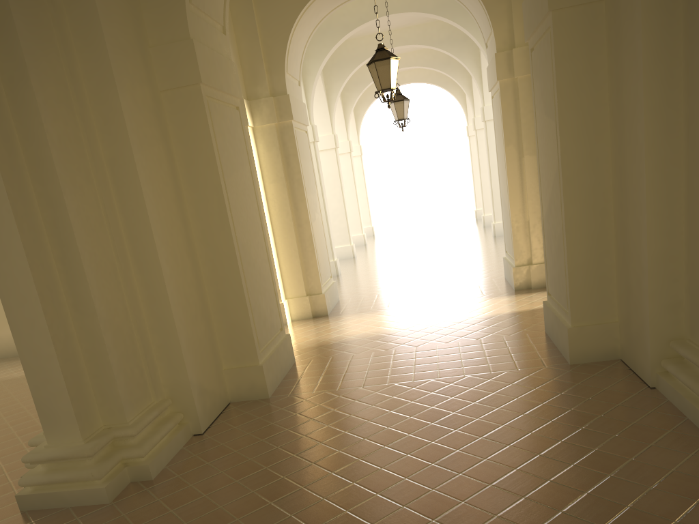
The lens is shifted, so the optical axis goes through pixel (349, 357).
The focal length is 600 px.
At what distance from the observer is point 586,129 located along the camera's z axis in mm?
6003

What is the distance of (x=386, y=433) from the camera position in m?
5.66

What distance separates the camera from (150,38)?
627 cm

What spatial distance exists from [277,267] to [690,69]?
25.0 ft

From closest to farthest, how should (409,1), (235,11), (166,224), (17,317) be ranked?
(17,317), (166,224), (235,11), (409,1)

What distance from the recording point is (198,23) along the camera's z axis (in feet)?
21.2

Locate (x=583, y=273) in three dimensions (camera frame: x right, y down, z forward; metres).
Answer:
(2.51, -0.90, 6.41)

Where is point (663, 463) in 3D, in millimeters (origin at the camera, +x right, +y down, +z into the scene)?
(2277, 772, 4339)

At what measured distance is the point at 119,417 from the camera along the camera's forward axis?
562 centimetres

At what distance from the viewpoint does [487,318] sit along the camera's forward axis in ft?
30.3

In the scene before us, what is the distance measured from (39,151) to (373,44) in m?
15.8

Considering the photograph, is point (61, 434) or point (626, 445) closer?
point (626, 445)

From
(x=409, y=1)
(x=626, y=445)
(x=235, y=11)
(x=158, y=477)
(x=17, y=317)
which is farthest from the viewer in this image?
(x=409, y=1)

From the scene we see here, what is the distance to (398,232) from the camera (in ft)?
89.0

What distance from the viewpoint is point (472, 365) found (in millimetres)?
7198

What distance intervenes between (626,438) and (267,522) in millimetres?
2908

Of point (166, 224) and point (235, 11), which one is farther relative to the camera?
point (235, 11)

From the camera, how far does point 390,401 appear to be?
6.46 metres

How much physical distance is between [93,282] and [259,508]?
2.53 metres

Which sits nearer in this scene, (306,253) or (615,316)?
(615,316)

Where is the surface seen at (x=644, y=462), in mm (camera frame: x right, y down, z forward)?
(2169, 773, 4403)

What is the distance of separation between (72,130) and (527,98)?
7498 mm

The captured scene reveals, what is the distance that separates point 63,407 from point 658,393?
5386 millimetres
